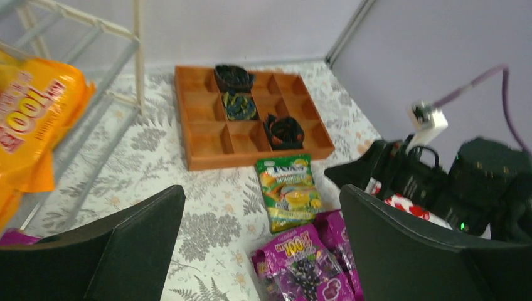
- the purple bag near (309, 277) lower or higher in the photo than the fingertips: lower
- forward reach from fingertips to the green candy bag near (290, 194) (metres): 0.217
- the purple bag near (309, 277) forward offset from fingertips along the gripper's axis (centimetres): 5.1
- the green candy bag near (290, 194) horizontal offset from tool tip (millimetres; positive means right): 51
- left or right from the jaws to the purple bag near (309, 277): right
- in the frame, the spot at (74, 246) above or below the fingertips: below
